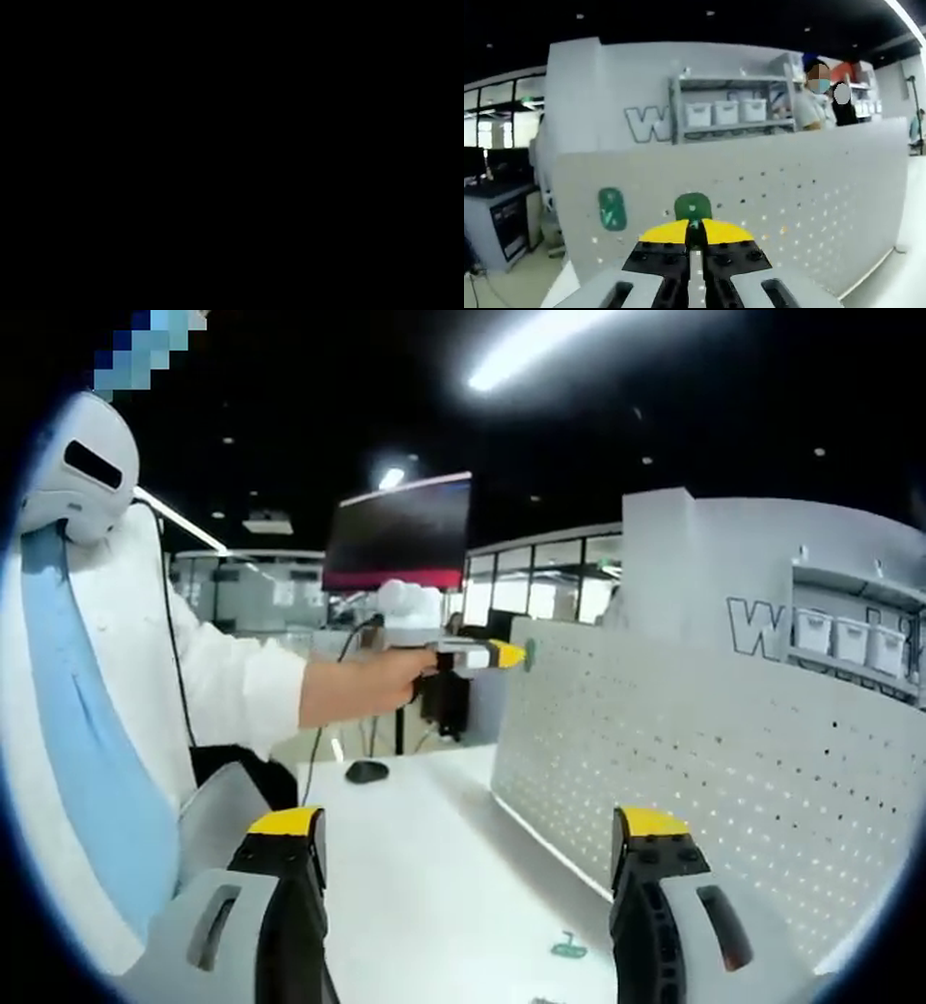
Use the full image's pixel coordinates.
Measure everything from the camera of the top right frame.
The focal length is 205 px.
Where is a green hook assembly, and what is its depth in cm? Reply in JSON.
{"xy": [692, 206], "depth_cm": 12.4}
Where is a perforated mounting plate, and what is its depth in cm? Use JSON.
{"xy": [804, 187], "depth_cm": 21.3}
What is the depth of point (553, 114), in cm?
212.9
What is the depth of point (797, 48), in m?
3.176
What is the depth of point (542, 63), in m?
2.539
